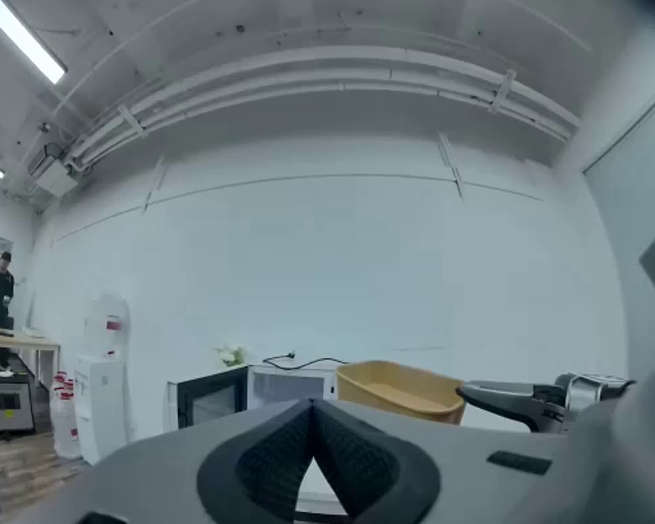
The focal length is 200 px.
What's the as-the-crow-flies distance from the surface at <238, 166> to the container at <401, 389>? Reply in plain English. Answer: Around 1.95 meters.
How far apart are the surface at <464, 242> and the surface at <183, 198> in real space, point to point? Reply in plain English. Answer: Looks like 2.28 meters.
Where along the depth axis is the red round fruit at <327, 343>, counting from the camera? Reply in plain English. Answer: This image doesn't seem to have a red round fruit in it.
